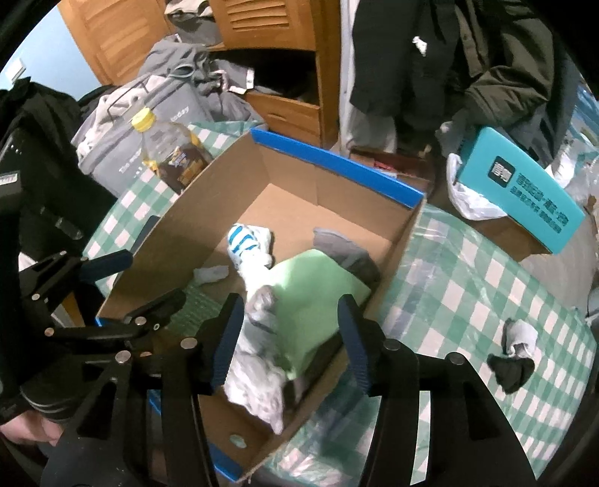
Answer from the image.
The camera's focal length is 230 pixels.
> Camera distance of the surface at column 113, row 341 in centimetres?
About 8.9 cm.
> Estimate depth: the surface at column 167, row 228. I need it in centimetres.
It's roughly 23.8 cm from the lens.
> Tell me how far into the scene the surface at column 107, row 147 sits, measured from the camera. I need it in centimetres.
Its depth is about 36.0 cm.
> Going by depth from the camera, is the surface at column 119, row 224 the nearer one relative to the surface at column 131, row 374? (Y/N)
N
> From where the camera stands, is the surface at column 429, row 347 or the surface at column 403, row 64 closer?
That would be the surface at column 429, row 347.
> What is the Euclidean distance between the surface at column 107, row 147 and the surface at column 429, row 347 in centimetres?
Somewhere around 67.7 cm.
